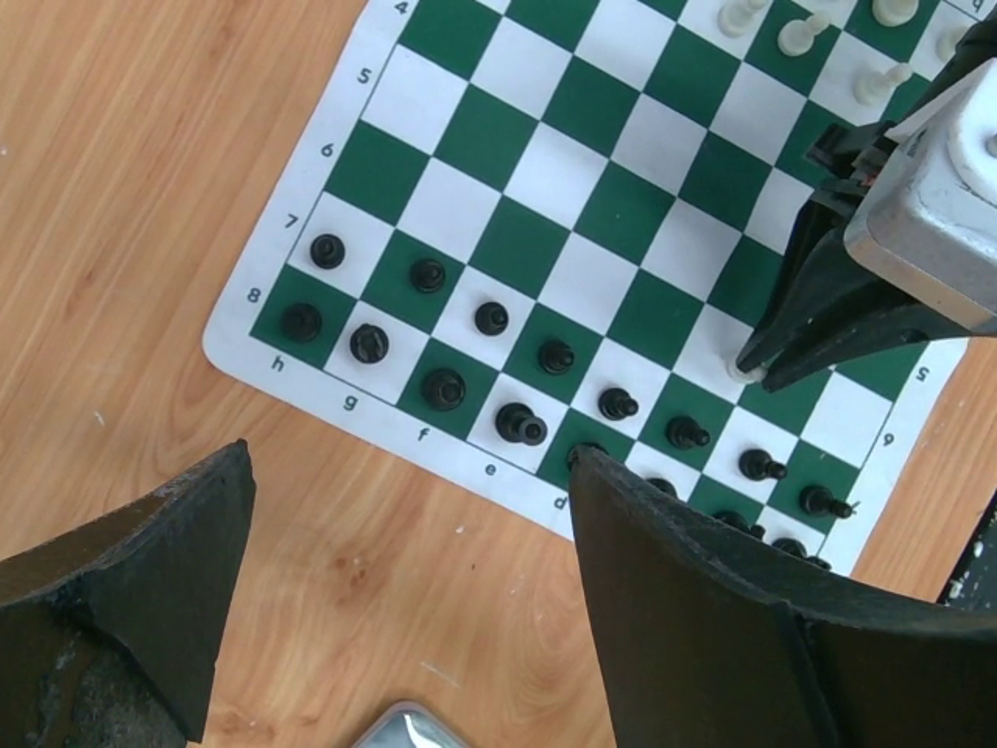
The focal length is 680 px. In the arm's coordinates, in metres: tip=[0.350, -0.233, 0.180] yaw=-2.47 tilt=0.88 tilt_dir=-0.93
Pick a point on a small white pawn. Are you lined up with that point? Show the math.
Small white pawn: pixel (874, 84)
Spot straight below the gripper: (400, 415)
Error right in the picture ≈ 0.228 m
Error up in the picture ≈ 0.162 m
Picture right, in the arm's axes = (cos(yaw), sin(yaw)) = (cos(-2.47), sin(-2.47)) = (-0.783, -0.622)
Picture up, in the arm's axes = (-sin(yaw), cos(yaw)) = (0.622, -0.783)
Move = error right * picture right + error up * picture up = 0.228 * (-0.783, -0.622) + 0.162 * (0.622, -0.783) = (-0.078, -0.269) m
New position = tip + move = (0.350, -0.233) + (-0.078, -0.269) = (0.272, -0.502) m
Length of the move = sqrt((-0.078)^2 + (-0.269)^2) = 0.280 m
Lined up (within 0.02 m)? 0.280 >= 0.02, so no
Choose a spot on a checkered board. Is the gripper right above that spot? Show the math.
Checkered board: pixel (553, 144)
Spot straight below the gripper: (400, 415)
Error right in the picture ≈ 0.070 m
Error up in the picture ≈ 0.128 m
Picture right, in the arm's axes = (cos(yaw), sin(yaw)) = (cos(-2.47), sin(-2.47)) = (-0.783, -0.622)
Picture up, in the arm's axes = (-sin(yaw), cos(yaw)) = (0.622, -0.783)
Move = error right * picture right + error up * picture up = 0.070 * (-0.783, -0.622) + 0.128 * (0.622, -0.783) = (0.025, -0.144) m
New position = tip + move = (0.350, -0.233) + (0.025, -0.144) = (0.375, -0.377) m
Length of the move = sqrt(0.025^2 + (-0.144)^2) = 0.146 m
Lined up (within 0.02 m)? 0.146 >= 0.02, so no
